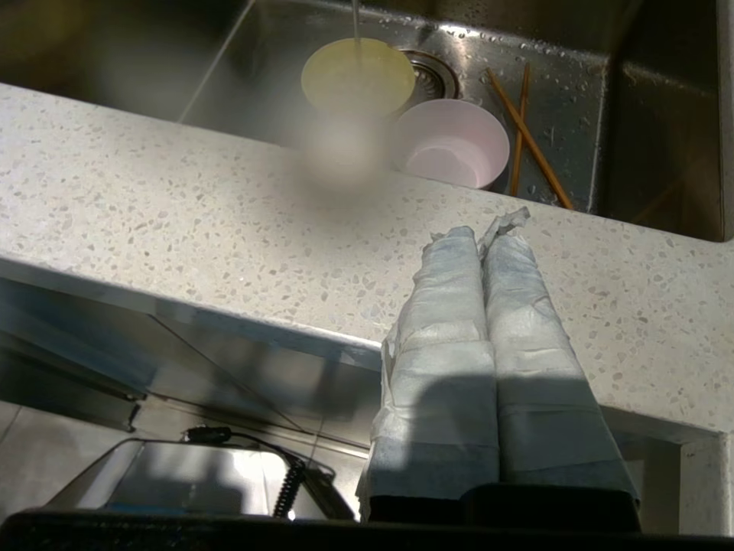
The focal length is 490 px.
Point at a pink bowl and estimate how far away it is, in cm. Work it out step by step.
Pixel: (449, 141)
Edges: (394, 129), (508, 152)
Size in pixels = √((508 - 394)² + (152 - 129)²) = 116 px
Real size ≈ 12.6 cm
Distance = focal length × real size / size in pixels = 490 × 12.6 / 116 = 53.2 cm
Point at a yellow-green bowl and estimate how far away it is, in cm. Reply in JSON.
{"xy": [357, 76], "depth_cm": 53.6}
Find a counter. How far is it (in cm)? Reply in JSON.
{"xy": [167, 206], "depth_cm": 25.1}
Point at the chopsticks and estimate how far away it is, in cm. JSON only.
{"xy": [530, 141], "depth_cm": 53.9}
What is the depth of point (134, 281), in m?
0.234
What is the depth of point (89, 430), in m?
0.971
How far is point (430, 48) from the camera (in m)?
0.606
